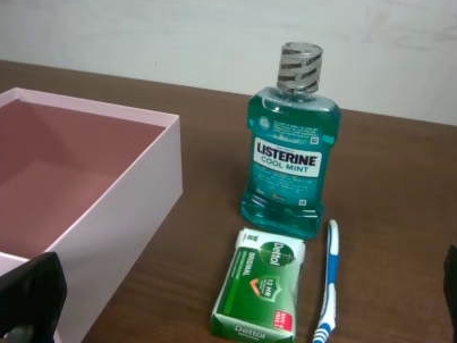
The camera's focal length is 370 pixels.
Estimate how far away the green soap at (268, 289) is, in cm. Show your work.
Real span ~ 5.1 cm
Edges: (226, 281), (296, 295)
Span in the image = sqrt((296 - 226)**2 + (295 - 281)**2) = 71 px
Depth = focal length * real span / span in the image = 370 * 5.1 / 71 = 26.6 cm
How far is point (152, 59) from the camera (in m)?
0.675
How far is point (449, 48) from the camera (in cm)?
54.0
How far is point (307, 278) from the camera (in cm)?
30.5
